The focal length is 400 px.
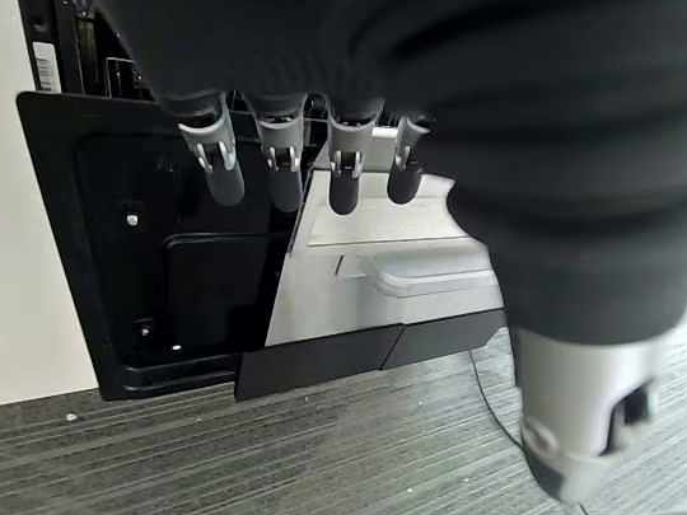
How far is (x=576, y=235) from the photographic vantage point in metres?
0.06

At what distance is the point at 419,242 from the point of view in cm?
29.4

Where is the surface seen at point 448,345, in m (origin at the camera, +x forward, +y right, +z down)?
(0.428, 0.115, 0.096)

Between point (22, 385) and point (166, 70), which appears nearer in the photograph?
point (166, 70)

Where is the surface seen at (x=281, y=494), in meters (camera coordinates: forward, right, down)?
(0.631, -0.103, 0.396)

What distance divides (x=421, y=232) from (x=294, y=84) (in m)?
0.22

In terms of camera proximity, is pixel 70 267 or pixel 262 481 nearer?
pixel 70 267

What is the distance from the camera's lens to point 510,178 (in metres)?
0.06

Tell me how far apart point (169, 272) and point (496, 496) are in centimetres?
77.8

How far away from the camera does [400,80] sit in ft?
0.21

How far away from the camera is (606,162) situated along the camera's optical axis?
53 mm

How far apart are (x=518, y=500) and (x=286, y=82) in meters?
0.91

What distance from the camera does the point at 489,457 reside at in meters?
0.79

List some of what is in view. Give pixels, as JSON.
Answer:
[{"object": "black door panel", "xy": [172, 260]}]

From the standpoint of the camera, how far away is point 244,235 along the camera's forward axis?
25.1 cm

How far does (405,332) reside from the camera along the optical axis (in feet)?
1.24

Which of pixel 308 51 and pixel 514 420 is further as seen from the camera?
pixel 514 420

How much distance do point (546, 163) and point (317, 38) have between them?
0.128 feet
